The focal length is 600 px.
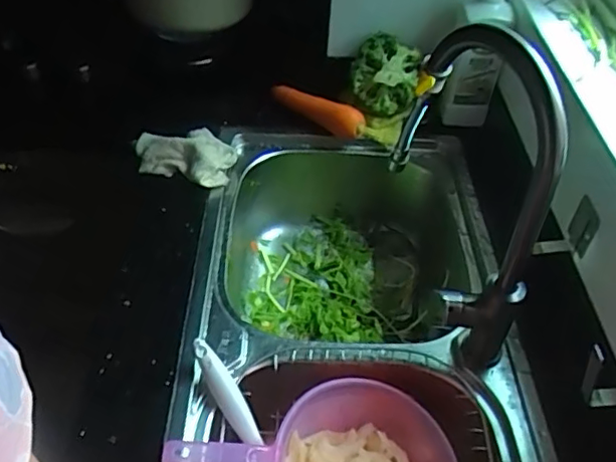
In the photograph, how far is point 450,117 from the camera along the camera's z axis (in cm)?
108.9

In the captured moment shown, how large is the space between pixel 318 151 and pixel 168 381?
1.716 feet

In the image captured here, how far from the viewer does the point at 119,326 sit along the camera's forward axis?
0.738m

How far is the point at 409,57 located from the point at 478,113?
0.551ft

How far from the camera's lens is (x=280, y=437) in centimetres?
63.7

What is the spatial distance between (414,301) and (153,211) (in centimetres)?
45.7

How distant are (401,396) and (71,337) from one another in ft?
1.320

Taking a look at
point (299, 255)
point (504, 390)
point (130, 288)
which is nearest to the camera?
point (504, 390)

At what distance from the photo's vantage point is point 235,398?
27.06 inches

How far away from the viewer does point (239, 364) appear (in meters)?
0.725

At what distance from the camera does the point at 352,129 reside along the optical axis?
103.0 cm

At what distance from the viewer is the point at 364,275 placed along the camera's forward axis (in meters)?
1.030

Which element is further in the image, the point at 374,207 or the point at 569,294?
the point at 374,207

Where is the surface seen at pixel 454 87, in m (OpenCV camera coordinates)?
(0.249, -0.243, 1.015)

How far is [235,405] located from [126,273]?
24.8 cm

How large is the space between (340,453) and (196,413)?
0.567ft

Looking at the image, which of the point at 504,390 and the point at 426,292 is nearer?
the point at 504,390

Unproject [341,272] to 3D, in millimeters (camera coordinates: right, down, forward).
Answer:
(58, 73, 1044)

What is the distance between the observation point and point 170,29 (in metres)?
1.148

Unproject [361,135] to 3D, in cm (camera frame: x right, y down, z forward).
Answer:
(9.2, -16.7, 103.7)

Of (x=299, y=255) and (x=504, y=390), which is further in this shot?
(x=299, y=255)

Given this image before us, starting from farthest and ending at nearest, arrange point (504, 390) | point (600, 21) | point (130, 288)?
1. point (600, 21)
2. point (130, 288)
3. point (504, 390)

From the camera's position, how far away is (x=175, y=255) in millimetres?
831
